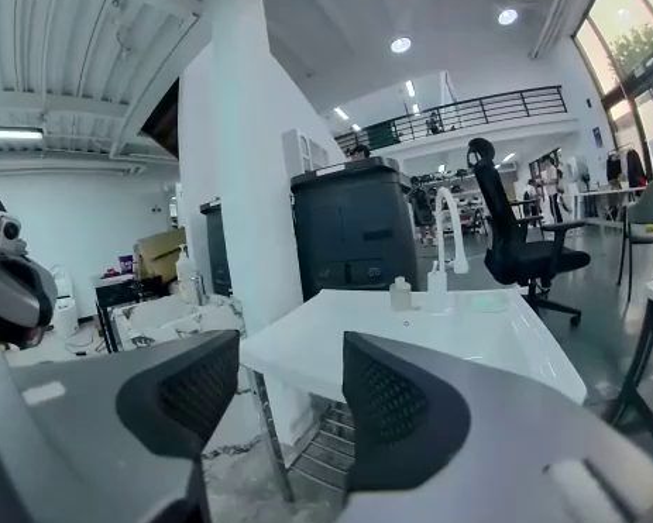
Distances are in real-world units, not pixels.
The distance separating pixel (96, 186) and pixel (144, 209) is roughly 96 centimeters.
The distance separating pixel (227, 284) and pixel (406, 238) is roughly 107 centimeters.
The distance separating pixel (401, 268) and pixel (467, 179) is roughly 562 centimeters.
From the lens, pixel (467, 179) is about 489 centimeters away.
Seen from the camera, of pixel (406, 238) and pixel (96, 186) the further one is pixel (96, 186).
From the viewpoint, pixel (144, 209) is farther than pixel (401, 268) by approximately 203 centimeters.
